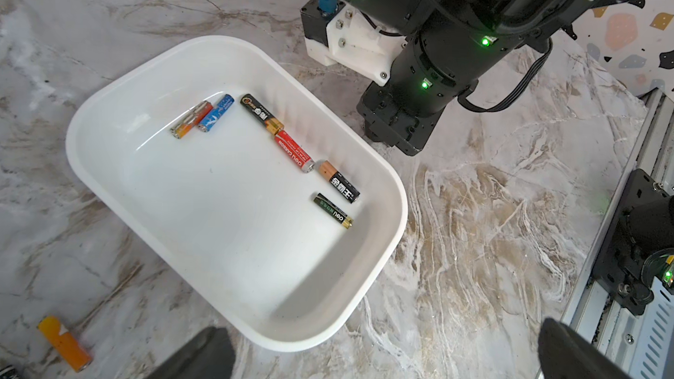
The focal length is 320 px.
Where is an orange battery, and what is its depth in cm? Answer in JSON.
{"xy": [52, 329], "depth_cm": 22.4}
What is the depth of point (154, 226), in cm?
27.3
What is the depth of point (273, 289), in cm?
28.2
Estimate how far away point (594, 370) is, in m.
0.072
